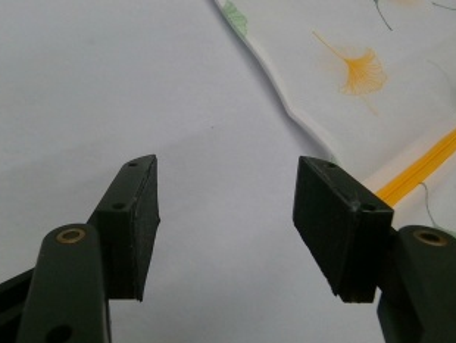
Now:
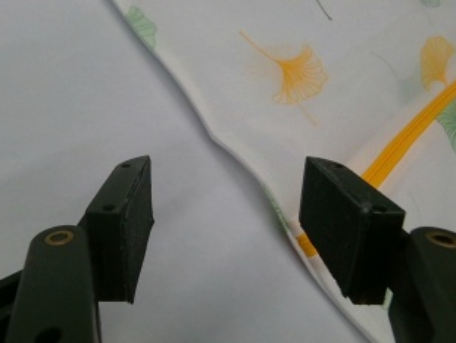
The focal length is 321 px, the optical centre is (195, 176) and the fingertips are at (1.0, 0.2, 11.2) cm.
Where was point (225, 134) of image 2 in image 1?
[301, 113]
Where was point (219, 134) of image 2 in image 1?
[296, 112]
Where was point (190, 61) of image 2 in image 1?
[273, 50]
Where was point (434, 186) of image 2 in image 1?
out of view
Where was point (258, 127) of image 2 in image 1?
[328, 111]
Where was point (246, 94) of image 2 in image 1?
[317, 83]
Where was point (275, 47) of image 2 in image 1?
[343, 47]
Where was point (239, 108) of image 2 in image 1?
[311, 93]
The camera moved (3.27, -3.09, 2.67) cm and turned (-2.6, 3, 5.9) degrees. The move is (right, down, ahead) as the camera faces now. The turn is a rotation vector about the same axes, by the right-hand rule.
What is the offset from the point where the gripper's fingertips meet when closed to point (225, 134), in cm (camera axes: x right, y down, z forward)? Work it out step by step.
In image 1: (301, 113)
Lens distortion: small
With the camera's turn undone = (301, 113) rotated by (2.6, -3, -5.9) degrees = (276, 89)
Disparity in x = 276 − 225 = 51 px
Pixels from centre = 276 − 195 = 81 px
Depth = (focal length × move right − pixels from centre × move ahead) ÷ disparity = (321 × 3.27 − 81 × 2.67) ÷ 51 = (1049.67 − 216.27) ÷ 51 = 833.4 ÷ 51 = 16.3 cm
Right of the camera = (x − centre x) × depth ÷ focal length = (225 − 195) × 16.3 ÷ 321 = 1.5 cm
Down from the camera = (y − centre y) × depth ÷ focal length = (134 − 176) × 16.3 ÷ 321 = -2.1 cm
Offset = (right, down, depth) − fingertips = (1.5, -2.1, 16.3) − (1.0, 0.2, 11.2) = (0.5, -2.3, 5.1) cm
If I closed now, would that point be between the fingertips? no
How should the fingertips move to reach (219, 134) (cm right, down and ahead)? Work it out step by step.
In image 1: (296, 112)
Lens distortion: small
With the camera's turn undone = (296, 112) rotated by (2.6, -3, -5.9) degrees = (271, 89)
Disparity in x = 271 − 219 = 52 px
Pixels from centre = 271 − 195 = 76 px
Depth = (focal length × move right − pixels from centre × move ahead) ÷ disparity = (321 × 3.27 − 76 × 2.67) ÷ 52 = (1049.67 − 202.92) ÷ 52 = 846.75 ÷ 52 = 16.3 cm
Right of the camera = (x − centre x) × depth ÷ focal length = (219 − 195) × 16.3 ÷ 321 = 1.2 cm
Down from the camera = (y − centre y) × depth ÷ focal length = (134 − 176) × 16.3 ÷ 321 = -2.1 cm
Offset = (right, down, depth) − fingertips = (1.2, -2.1, 16.3) − (1.0, 0.2, 11.2) = (0.2, -2.3, 5.1) cm
If I closed now, would that point be between the fingertips? no
